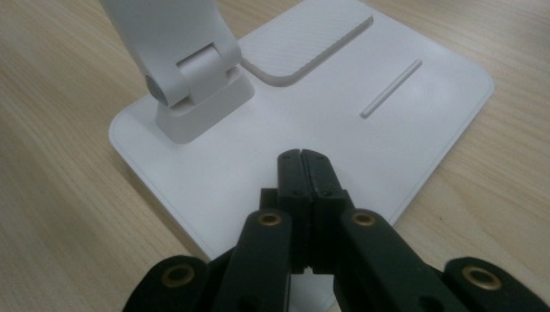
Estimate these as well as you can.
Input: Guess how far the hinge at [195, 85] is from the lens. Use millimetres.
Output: 116
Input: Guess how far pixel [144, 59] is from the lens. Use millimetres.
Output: 102
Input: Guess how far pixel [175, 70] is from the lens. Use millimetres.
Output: 109
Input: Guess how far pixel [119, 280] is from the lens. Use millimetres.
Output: 110
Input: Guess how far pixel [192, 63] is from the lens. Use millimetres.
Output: 112
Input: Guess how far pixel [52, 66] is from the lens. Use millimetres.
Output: 175
